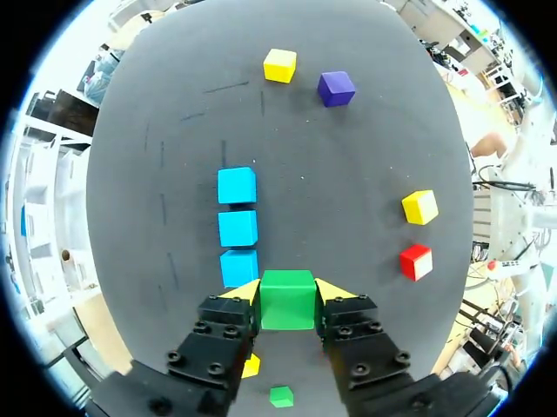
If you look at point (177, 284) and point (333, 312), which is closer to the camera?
point (333, 312)

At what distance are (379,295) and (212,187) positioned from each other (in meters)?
0.234

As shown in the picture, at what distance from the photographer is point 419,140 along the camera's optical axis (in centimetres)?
18.5

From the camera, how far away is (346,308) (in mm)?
72

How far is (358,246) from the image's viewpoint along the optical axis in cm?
18.7

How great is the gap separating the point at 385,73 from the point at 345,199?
210 millimetres

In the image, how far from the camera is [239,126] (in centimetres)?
18.1

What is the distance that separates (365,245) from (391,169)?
0.093m

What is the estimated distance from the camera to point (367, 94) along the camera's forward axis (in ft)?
0.598

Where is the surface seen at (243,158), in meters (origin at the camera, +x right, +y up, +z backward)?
(-0.046, 0.056, -0.182)

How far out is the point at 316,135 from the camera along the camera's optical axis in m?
0.183

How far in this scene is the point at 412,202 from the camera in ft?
0.547

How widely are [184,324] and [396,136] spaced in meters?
0.369

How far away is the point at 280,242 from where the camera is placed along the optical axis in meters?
0.185

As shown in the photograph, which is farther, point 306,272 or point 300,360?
point 300,360

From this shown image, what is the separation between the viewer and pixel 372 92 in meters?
0.182

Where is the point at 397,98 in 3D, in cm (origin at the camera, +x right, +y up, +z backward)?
(15.3, 15.8, -18.3)

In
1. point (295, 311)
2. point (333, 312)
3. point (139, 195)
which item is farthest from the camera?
point (139, 195)

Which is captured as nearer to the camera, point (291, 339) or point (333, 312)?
point (333, 312)

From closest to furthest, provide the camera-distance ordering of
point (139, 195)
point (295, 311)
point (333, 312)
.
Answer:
point (333, 312), point (295, 311), point (139, 195)

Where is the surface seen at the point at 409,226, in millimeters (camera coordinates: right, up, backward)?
(149, -17, -187)

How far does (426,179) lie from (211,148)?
265mm

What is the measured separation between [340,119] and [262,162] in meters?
0.102
